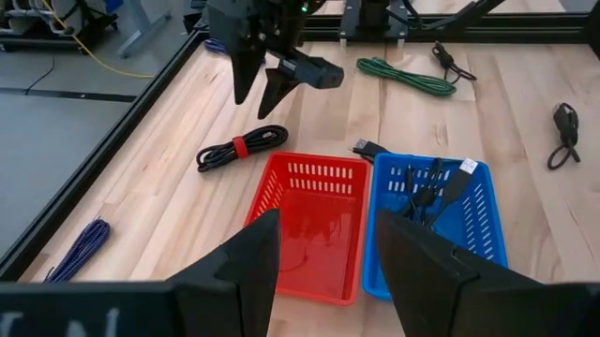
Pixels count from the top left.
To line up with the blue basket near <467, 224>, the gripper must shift right.
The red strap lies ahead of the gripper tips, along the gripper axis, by 11.8 inches.
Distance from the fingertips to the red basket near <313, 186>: 10.3 inches.
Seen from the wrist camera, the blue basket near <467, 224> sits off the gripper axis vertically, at 4.2 inches down.
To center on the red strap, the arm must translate left.
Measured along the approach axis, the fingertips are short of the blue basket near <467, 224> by 7.3 inches.
